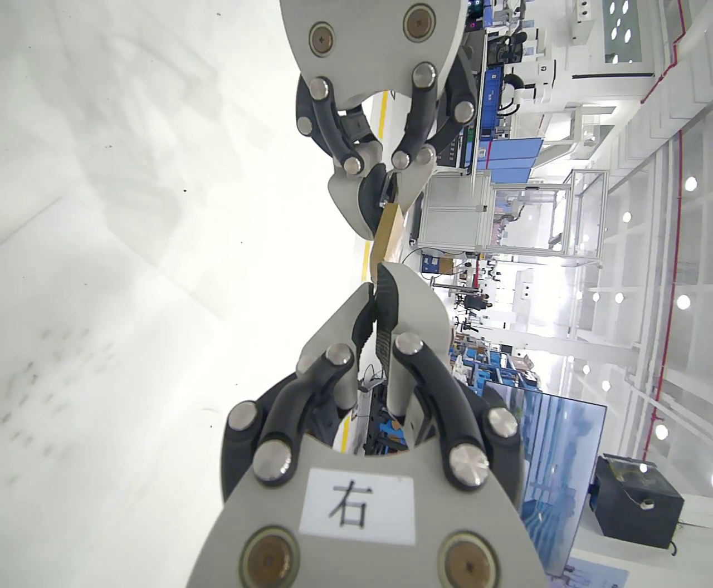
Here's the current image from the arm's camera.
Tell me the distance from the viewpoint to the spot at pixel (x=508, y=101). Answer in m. 3.22 metres.
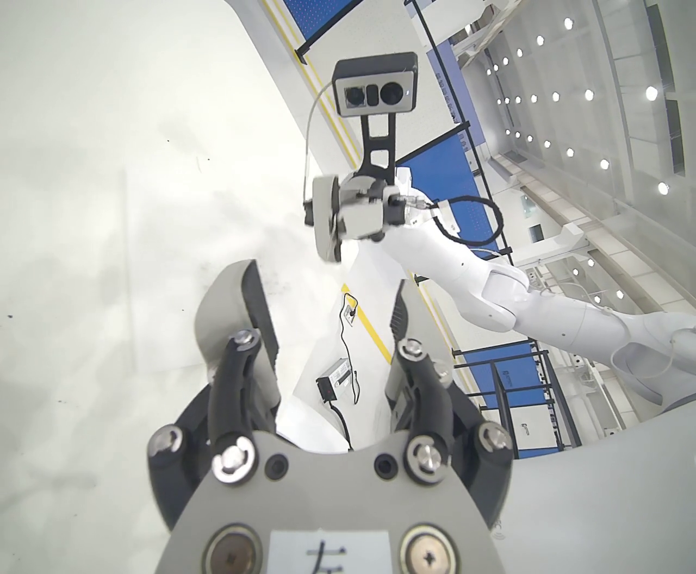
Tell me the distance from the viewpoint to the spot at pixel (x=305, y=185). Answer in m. 0.54 metres.
